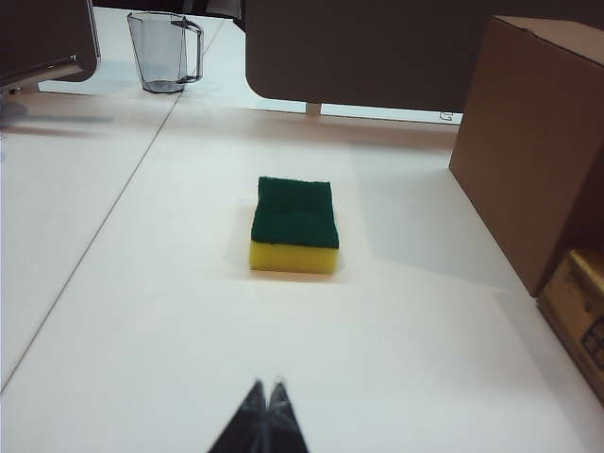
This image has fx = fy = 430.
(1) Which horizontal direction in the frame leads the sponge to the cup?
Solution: Left.
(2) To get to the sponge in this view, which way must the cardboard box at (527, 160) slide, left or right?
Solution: Left.
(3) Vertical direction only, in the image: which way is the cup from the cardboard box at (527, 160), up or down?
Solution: Up.
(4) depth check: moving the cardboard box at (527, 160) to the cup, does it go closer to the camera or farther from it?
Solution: Farther.
